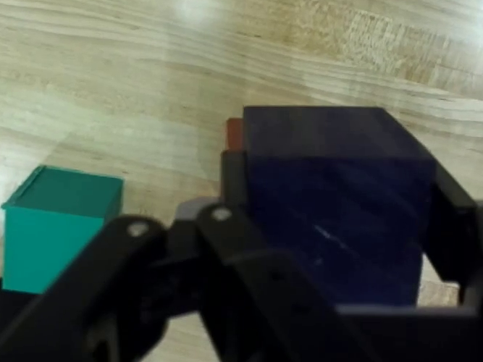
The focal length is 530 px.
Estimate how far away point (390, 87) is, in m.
0.27
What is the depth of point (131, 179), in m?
0.28
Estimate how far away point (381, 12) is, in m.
0.25
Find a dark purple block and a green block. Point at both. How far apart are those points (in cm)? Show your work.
Dark purple block: at (339, 172), depth ≈ 13.7 cm
Green block: at (63, 203), depth ≈ 24.5 cm
Offset across the image ≈ 10.9 cm
Depth offset = 24.5 − 13.7 = 10.8 cm
Total distance = √(offset across the image² + depth offset²) = √(10.9² + 10.8²) = 15.3 cm
